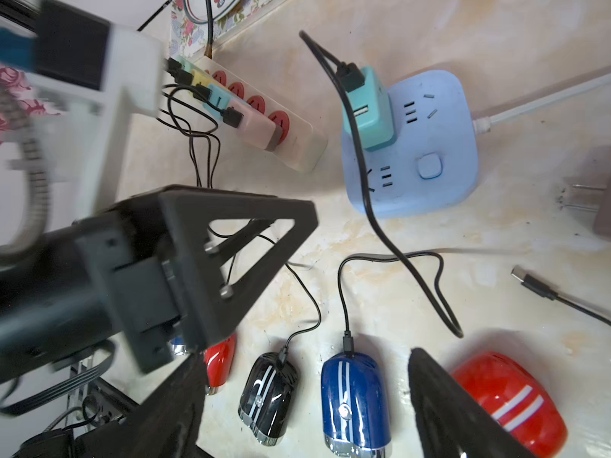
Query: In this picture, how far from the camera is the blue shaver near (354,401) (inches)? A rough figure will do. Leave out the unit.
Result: 8
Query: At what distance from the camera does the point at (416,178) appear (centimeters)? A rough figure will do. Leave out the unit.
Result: 19
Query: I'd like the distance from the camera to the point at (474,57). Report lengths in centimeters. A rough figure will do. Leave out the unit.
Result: 20
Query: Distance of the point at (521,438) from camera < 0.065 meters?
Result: Nope.
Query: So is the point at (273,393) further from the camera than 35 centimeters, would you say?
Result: Nope.
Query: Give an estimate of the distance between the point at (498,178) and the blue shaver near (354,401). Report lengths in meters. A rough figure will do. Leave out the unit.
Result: 0.19
